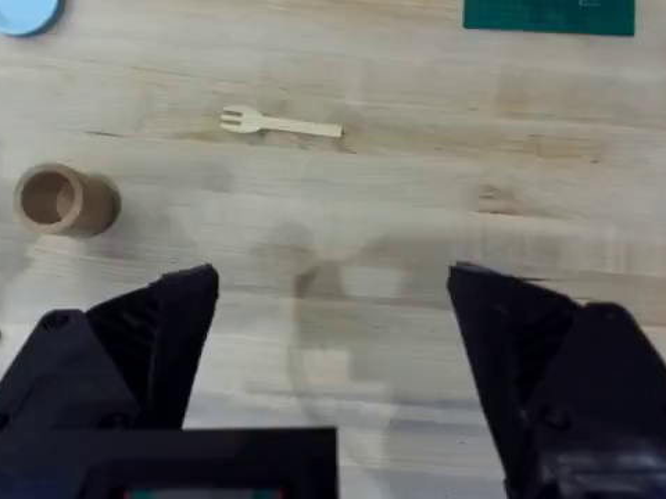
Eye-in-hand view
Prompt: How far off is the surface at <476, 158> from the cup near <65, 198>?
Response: 37.3 centimetres

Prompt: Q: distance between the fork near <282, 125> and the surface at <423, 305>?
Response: Close to 21.3 centimetres.

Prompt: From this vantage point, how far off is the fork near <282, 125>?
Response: Around 46.9 centimetres.

